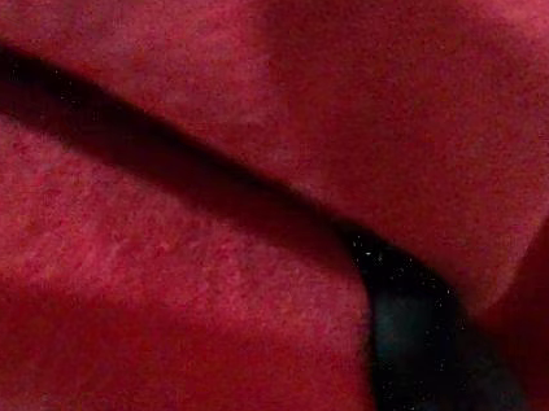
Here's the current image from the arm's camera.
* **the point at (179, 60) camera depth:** 0.05m
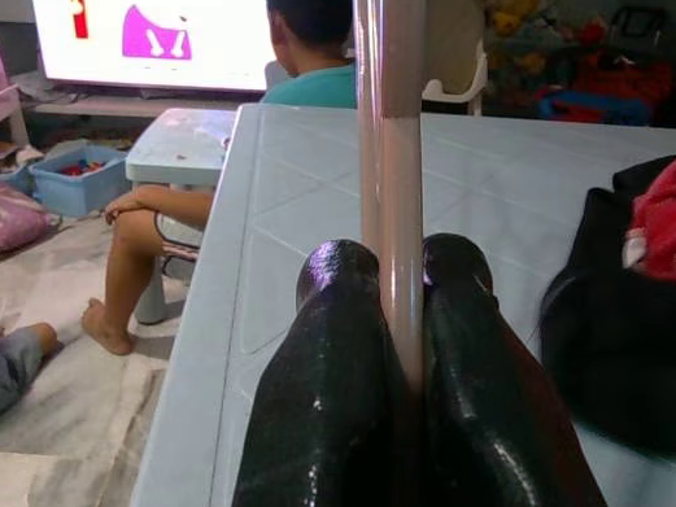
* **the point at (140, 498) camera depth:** 0.19m
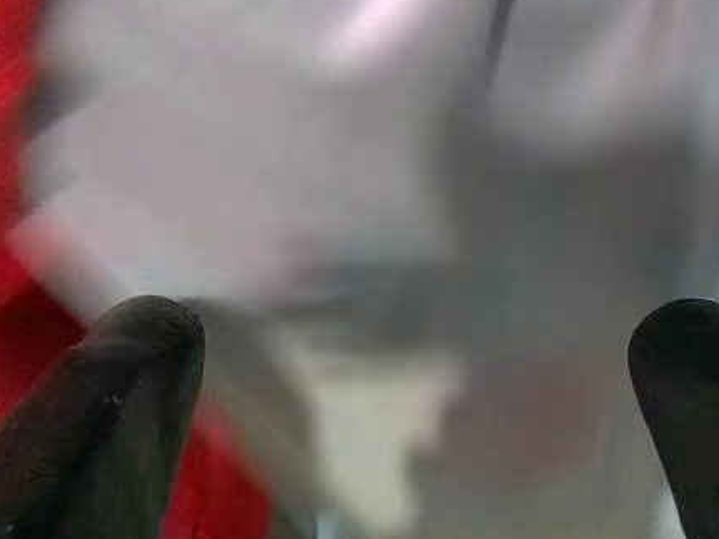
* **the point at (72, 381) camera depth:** 0.07m
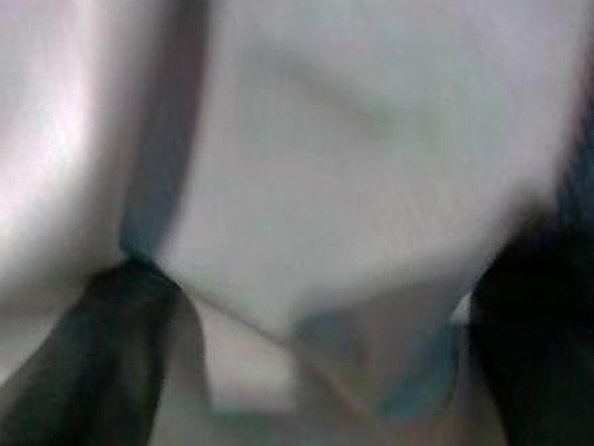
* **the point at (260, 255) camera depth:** 0.08m
